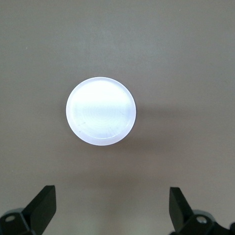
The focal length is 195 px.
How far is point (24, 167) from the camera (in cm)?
55.9
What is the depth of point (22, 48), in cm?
48.8
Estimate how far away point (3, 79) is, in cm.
50.3
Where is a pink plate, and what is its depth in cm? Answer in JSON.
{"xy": [101, 110], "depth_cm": 52.5}
